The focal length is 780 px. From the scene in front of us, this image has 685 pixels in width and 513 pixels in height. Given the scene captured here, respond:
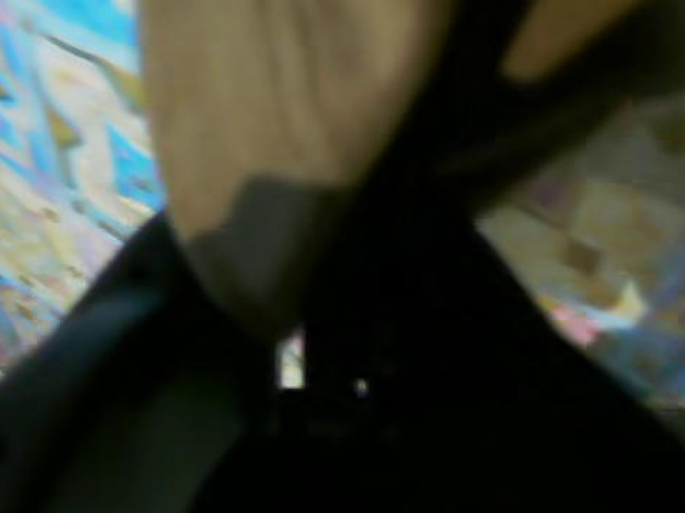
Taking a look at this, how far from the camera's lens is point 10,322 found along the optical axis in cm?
40.9

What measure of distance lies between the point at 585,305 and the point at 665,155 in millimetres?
43

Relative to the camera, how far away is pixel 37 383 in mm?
71

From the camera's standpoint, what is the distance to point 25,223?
0.308m

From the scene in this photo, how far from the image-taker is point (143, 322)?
0.079 metres

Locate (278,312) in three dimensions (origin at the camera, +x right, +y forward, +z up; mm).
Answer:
(-7, 89, -6)

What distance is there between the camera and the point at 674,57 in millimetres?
108

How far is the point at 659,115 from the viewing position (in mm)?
120

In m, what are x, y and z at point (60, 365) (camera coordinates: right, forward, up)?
(-0.027, 0.073, -0.010)

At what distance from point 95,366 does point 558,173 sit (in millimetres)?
95

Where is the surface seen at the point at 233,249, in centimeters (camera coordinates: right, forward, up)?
(-1.2, 8.7, 0.1)

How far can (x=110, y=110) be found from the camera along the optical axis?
215mm

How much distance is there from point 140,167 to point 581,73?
0.491 ft

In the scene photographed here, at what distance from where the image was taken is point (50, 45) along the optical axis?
21.2cm

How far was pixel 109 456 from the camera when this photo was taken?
7.0cm

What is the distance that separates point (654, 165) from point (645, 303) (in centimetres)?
3.3

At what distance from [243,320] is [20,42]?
169mm
